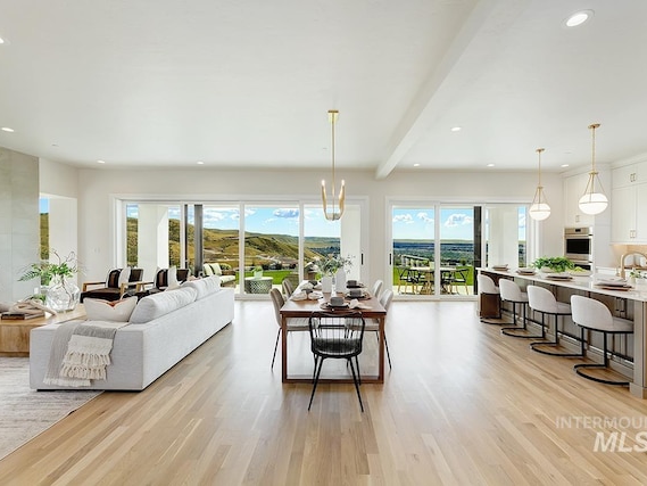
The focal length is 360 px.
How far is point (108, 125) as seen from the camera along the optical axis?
5.07m

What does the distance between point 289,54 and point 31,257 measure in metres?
6.72

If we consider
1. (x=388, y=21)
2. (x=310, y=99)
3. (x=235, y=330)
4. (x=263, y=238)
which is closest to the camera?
(x=388, y=21)

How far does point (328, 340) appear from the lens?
10.7 feet

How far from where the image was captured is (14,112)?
15.1 ft

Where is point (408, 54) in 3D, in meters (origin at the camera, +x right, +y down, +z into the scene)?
(0.71, -1.57, 2.98)

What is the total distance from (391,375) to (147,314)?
97.2 inches

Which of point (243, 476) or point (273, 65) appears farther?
point (273, 65)

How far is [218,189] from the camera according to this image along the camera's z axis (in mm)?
8039

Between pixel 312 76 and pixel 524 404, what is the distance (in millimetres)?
3451

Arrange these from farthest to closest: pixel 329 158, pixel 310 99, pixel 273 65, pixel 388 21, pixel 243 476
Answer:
1. pixel 329 158
2. pixel 310 99
3. pixel 273 65
4. pixel 388 21
5. pixel 243 476

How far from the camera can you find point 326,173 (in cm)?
798

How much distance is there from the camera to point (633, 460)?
220cm

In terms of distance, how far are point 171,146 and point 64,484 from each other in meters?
5.16

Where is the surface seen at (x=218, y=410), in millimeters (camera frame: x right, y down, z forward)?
(-833, 1334, 2902)

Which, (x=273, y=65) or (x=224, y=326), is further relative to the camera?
(x=224, y=326)

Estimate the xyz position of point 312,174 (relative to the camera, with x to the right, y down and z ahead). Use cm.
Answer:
(-25, -151, 799)

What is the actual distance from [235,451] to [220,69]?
3117mm

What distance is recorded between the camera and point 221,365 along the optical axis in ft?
12.9

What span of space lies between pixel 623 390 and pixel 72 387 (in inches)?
196

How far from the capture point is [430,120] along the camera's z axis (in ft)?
12.8

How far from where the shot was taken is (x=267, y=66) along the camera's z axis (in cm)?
326

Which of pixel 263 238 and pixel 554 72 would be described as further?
pixel 263 238
